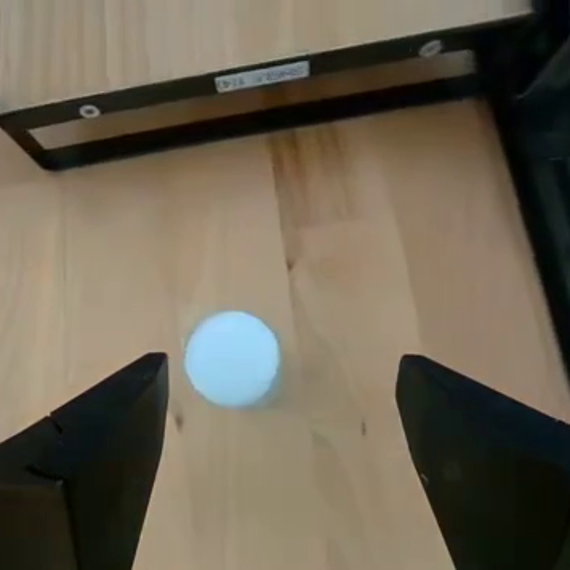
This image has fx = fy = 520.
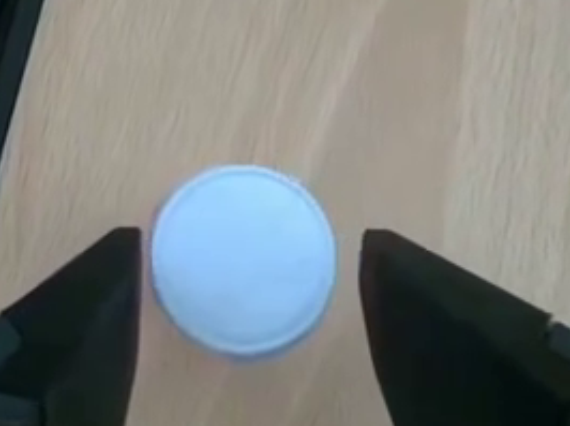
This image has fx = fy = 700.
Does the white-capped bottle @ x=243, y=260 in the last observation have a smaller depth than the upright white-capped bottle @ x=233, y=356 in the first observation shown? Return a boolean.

true

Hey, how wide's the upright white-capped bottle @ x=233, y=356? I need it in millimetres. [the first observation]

27 mm

